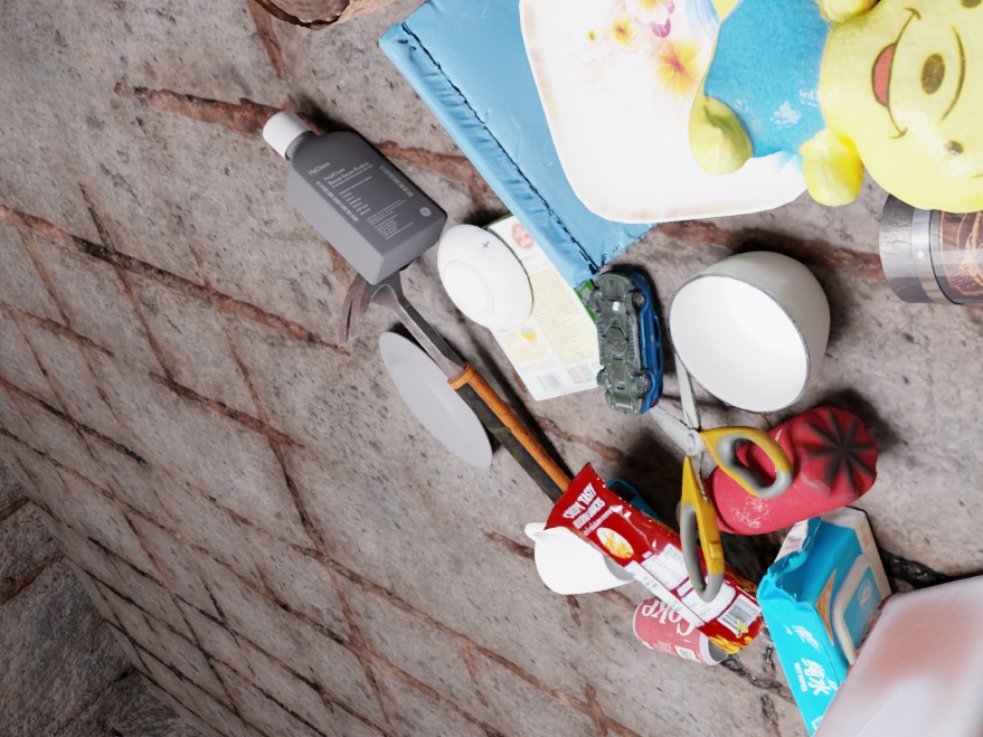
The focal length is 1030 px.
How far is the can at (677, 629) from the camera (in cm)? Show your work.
Opposite edges: (638, 605), (719, 663)
True span across the view ≈ 10.0 cm
Span in the image = √((719 - 638)² + (663 - 605)²) = 100 px
Distance from the camera = focal length · true span / span in the image = 1030 · 10.0 / 100 = 103.0 cm
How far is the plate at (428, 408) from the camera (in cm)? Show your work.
Opposite edges: (382, 333), (485, 468)
True span across the view ≈ 17.9 cm
Span in the image = √((485 - 382)² + (468 - 333)²) = 170 px
Distance from the camera = focal length · true span / span in the image = 1030 · 17.9 / 170 = 108.5 cm
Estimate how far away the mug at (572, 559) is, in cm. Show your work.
Opposite edges: (526, 525), (622, 585)
True span across the view ≈ 11.2 cm
Span in the image = √((622 - 526)² + (585 - 525)²) = 113 px
Distance from the camera = focal length · true span / span in the image = 1030 · 11.2 / 113 = 102.1 cm
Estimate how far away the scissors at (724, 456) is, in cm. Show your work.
Opposite edges: (676, 348), (724, 569)
True span across the view ≈ 17.6 cm
Span in the image = √((724 - 676)² + (569 - 348)²) = 226 px
Distance from the camera = focal length · true span / span in the image = 1030 · 17.6 / 226 = 80.2 cm
